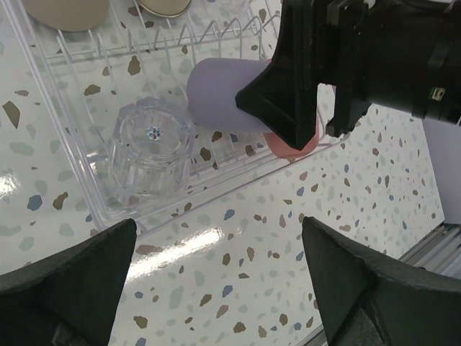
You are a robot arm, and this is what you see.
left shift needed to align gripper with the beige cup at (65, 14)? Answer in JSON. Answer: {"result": true}
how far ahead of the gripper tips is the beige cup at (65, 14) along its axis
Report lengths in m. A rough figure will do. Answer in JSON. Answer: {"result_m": 0.22}
